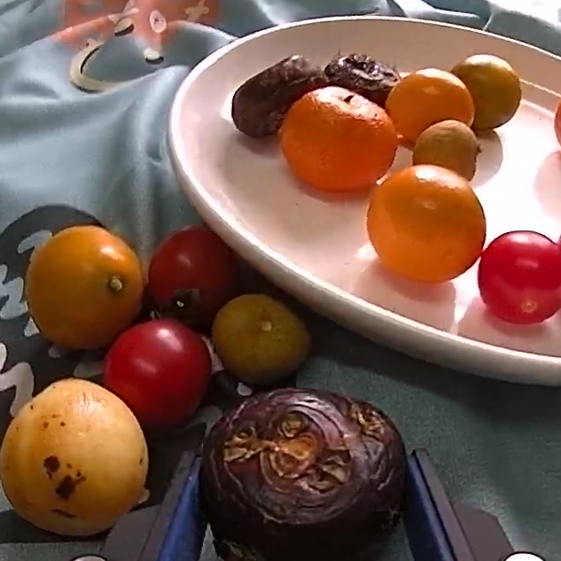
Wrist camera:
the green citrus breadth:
2.7 cm
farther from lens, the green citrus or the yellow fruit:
The green citrus
